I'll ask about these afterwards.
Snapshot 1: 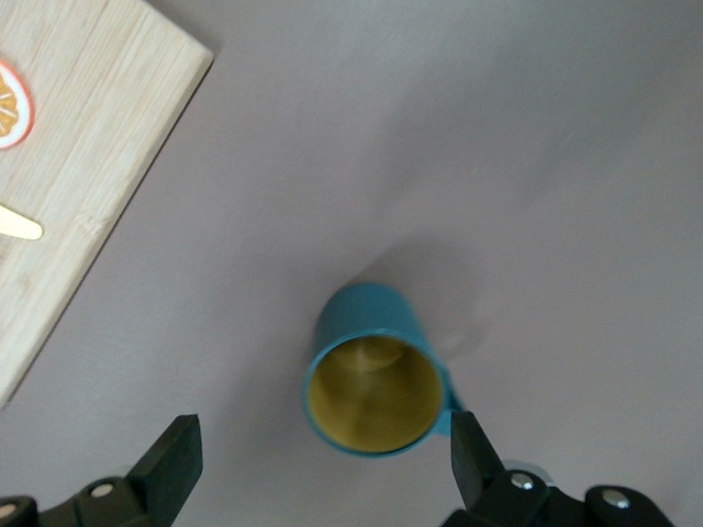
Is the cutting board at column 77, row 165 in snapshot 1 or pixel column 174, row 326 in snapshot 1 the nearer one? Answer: The cutting board at column 77, row 165 in snapshot 1.
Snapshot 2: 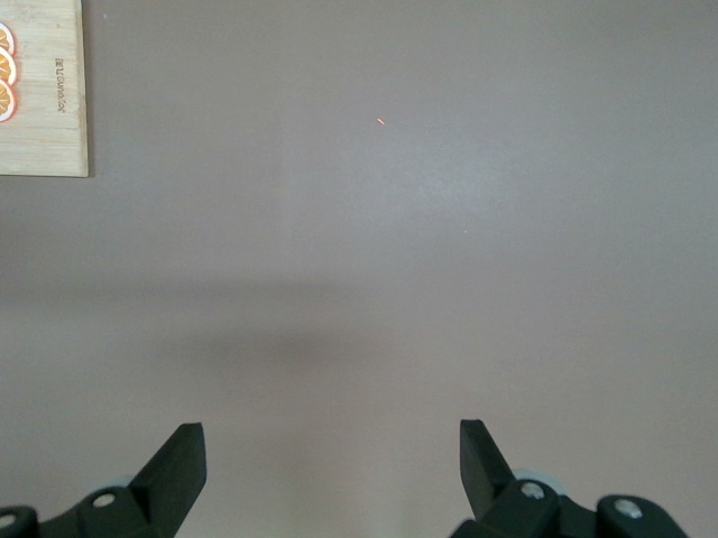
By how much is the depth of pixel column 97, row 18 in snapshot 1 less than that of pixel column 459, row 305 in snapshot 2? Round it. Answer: 38 cm.
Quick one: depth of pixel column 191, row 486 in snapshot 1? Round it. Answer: Roughly 14 cm.
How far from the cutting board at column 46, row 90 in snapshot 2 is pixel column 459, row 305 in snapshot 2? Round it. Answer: Roughly 64 cm.
